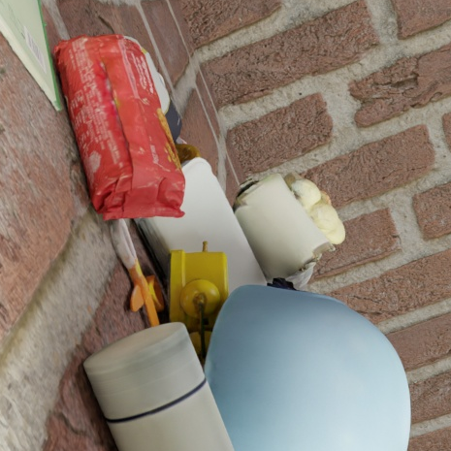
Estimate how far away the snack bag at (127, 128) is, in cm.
70.9
